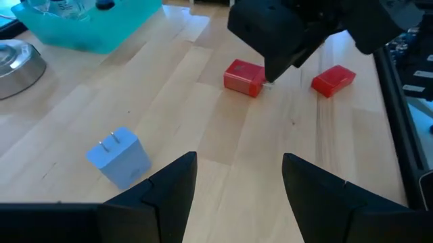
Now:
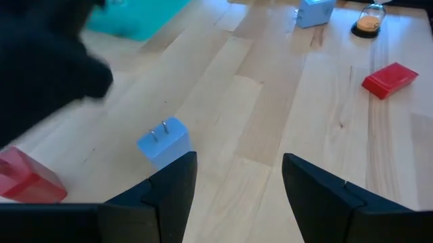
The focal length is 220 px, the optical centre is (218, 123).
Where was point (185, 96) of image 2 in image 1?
[148, 105]
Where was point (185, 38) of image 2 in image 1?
[147, 49]
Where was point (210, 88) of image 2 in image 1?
[171, 96]
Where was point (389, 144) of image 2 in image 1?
[334, 137]
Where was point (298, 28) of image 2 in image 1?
hidden
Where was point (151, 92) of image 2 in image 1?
[113, 103]
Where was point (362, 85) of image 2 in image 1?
[311, 85]
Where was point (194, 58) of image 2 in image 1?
[156, 68]
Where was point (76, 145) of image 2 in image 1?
[35, 161]
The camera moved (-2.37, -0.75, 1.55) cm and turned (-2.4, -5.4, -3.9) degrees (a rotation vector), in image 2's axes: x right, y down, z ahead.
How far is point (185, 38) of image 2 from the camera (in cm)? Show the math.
Same point in image 1: (147, 49)
Lens distortion: small
Corrected for the turn = (147, 49) rotated by (2.4, 5.4, 3.9) degrees = (174, 37)
Shift in x = 174 − 185 = -11 px
Pixels from centre = 174 − 218 = -44 px
Depth = (focal length × move right − pixels from centre × move ahead) / shift = (220 × (-2.37) − (-44) × 1.55) / (-11) = (-521.4 − (-68.2)) / (-11) = -453.2 / (-11) = 41.2 cm
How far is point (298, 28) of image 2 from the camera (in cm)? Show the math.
Same point in image 1: hidden, so can't triangulate
Estimated depth ≈ 41.1 cm
